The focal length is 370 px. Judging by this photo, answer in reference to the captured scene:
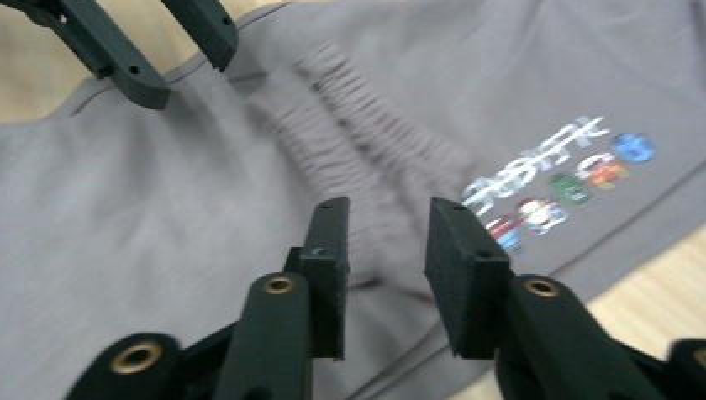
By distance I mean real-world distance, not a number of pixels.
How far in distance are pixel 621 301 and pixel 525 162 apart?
75 mm

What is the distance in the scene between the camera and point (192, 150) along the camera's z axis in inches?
7.58

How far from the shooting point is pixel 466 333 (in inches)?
3.09

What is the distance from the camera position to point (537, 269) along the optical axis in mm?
156

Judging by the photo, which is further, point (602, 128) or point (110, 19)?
point (602, 128)

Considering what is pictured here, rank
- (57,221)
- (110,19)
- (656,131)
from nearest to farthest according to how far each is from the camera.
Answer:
(110,19)
(57,221)
(656,131)

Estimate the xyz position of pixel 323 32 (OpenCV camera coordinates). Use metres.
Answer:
(-0.020, -0.114, 0.248)

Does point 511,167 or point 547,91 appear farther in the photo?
point 547,91

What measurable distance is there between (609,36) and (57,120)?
0.350m

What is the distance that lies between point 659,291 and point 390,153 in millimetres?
130

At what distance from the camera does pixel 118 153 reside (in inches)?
7.54

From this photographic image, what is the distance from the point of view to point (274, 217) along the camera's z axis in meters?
0.171

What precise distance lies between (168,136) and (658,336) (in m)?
0.242

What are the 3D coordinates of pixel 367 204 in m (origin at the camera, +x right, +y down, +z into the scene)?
(0.007, 0.002, 0.173)

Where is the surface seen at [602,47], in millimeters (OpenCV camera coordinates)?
(164, -100, 239)

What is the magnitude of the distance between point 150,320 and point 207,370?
3.91 inches

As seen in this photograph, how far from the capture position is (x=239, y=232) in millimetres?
167

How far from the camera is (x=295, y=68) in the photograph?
0.225m

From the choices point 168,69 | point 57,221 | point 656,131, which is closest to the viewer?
point 57,221

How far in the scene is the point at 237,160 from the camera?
189 millimetres

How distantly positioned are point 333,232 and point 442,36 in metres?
0.211

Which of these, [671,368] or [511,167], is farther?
[511,167]

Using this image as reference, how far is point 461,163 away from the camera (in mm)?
186
